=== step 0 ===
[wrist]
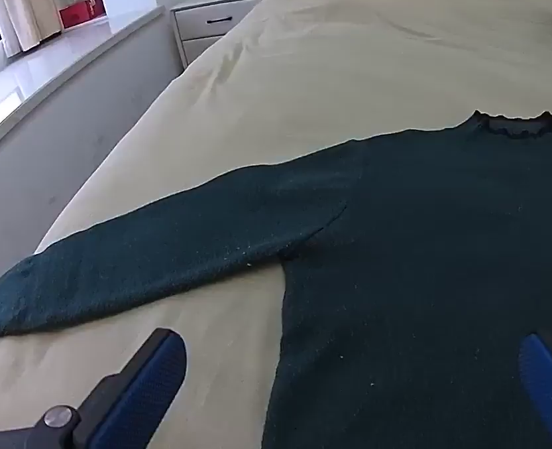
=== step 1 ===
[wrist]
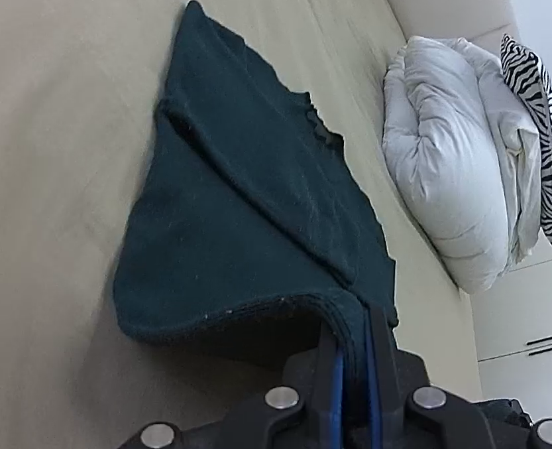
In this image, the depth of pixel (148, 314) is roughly 24.3 cm.
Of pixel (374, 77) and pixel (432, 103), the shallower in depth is pixel (432, 103).
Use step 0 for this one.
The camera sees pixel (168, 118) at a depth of 57.2 cm.
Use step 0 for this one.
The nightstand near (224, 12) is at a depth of 164.3 cm.
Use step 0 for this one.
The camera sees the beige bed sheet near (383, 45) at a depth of 65.0 cm.
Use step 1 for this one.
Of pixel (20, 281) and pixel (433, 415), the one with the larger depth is pixel (20, 281).
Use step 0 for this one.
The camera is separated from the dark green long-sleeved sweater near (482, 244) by 29.6 cm.
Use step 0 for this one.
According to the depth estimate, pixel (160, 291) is 32.5 cm from the camera.
